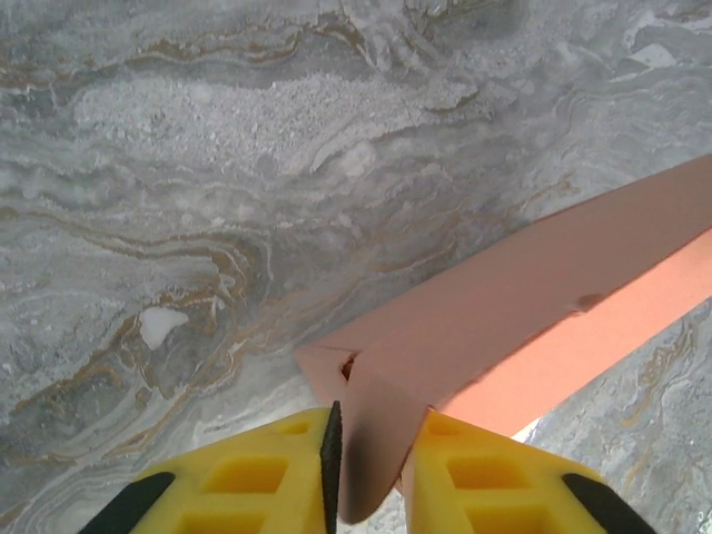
depth to the spot at pixel (286, 306): 0.22 m
spatial distance the spot at pixel (218, 94) to the spot at pixel (413, 485): 0.23 m
the spot at pixel (439, 175) z-depth: 0.25 m
